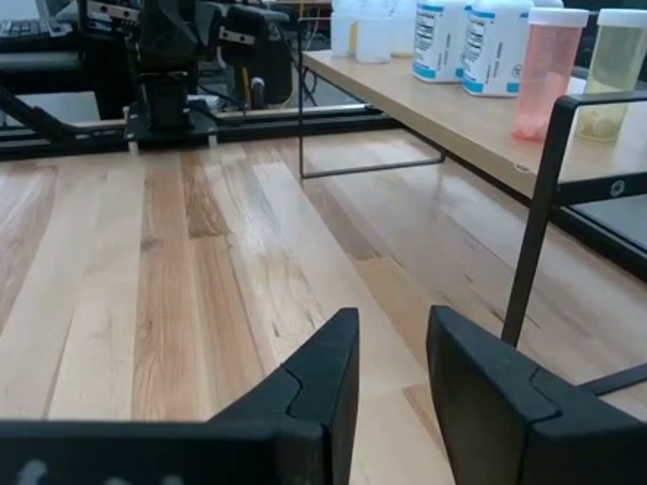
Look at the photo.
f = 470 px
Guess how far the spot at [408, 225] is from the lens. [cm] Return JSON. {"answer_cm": 48.0}
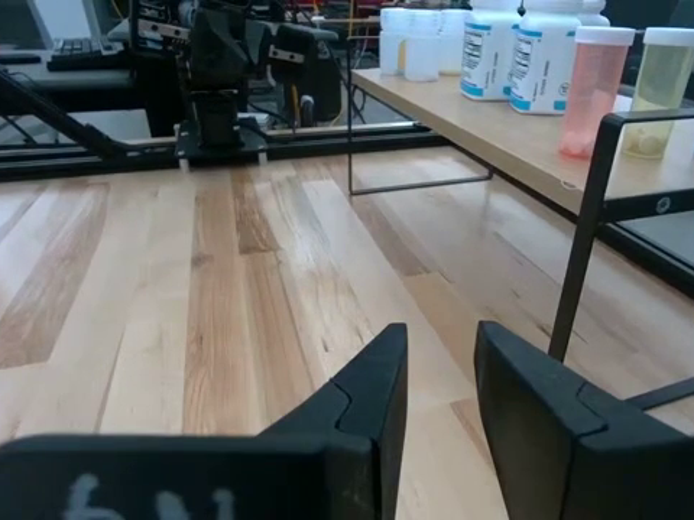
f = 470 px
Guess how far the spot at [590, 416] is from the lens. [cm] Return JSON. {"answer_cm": 6.0}
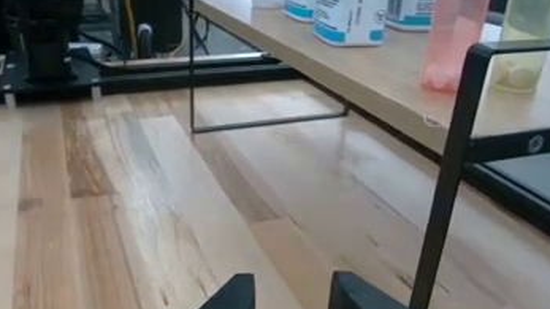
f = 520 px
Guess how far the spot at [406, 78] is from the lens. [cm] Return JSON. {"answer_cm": 28.1}
